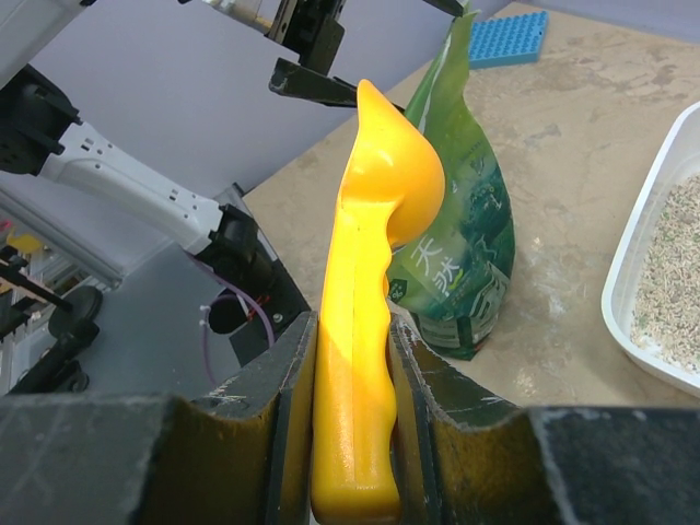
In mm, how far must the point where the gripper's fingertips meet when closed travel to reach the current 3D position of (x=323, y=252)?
545

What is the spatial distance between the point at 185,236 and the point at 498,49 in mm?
648

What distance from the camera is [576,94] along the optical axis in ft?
2.219

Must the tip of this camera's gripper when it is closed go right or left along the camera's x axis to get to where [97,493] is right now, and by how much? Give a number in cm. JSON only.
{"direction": "left", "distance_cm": 1.7}

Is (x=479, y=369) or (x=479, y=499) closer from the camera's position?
(x=479, y=499)

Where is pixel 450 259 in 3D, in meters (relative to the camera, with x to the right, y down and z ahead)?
(0.085, -0.009, 0.401)

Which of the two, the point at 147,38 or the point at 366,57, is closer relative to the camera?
the point at 147,38

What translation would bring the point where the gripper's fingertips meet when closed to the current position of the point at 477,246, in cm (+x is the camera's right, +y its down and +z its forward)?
(12.2, -4.1, 28.9)

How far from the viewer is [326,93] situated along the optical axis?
0.981 feet

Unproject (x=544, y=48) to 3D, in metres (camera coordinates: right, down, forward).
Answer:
(0.335, -0.398, 0.769)

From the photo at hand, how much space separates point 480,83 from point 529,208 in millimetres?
320

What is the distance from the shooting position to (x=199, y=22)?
0.686m

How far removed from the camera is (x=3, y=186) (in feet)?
2.220

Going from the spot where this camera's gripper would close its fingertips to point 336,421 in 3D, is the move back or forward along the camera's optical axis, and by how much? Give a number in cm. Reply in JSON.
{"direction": "back", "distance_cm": 4.5}

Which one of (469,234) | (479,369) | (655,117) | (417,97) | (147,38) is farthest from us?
(147,38)

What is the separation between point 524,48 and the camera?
2.494 feet

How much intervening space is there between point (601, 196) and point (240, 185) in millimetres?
663

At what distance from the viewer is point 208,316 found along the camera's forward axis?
0.689 m

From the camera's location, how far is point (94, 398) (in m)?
0.034

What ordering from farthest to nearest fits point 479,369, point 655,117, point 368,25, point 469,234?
point 368,25 → point 655,117 → point 479,369 → point 469,234

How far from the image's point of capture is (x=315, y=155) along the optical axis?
84.5cm

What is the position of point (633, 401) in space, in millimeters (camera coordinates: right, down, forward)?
(22, 10, 34)

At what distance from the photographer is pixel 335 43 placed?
325 mm

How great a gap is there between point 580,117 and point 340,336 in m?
0.674

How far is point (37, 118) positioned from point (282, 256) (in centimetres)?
37.3

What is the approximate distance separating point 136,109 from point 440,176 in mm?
709

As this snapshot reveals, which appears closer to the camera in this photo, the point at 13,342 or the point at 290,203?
the point at 290,203
